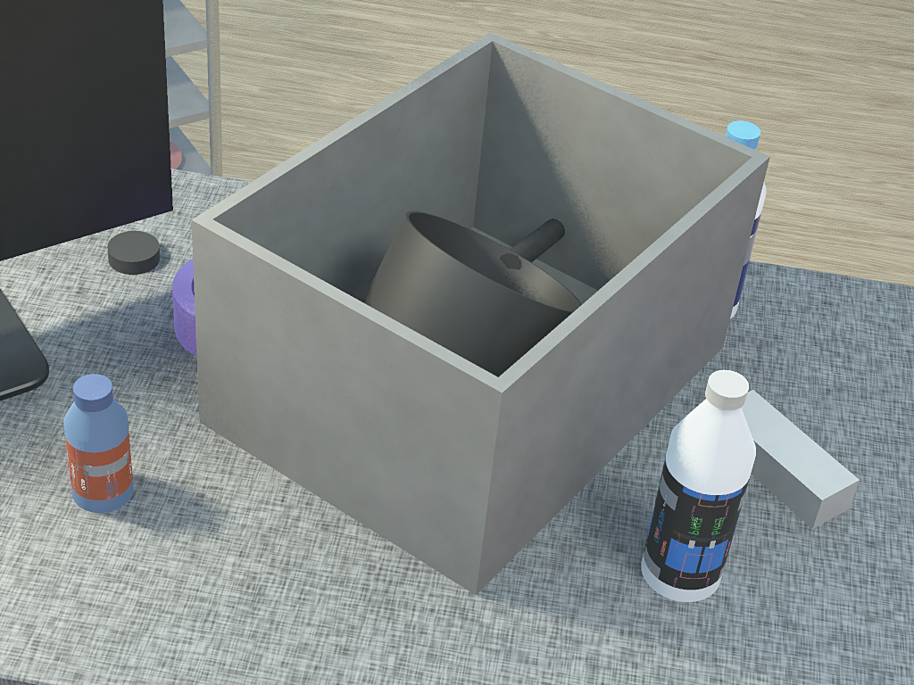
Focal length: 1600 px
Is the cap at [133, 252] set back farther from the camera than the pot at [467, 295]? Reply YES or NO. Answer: YES
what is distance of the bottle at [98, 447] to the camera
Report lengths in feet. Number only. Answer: 4.1
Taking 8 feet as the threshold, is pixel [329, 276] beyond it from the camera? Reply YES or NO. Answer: NO
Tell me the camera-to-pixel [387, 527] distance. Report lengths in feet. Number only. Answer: 4.3
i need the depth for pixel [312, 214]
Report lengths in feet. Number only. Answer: 4.5
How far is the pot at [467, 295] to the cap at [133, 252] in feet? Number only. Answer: 1.4
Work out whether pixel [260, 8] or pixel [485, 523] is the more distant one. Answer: pixel [260, 8]
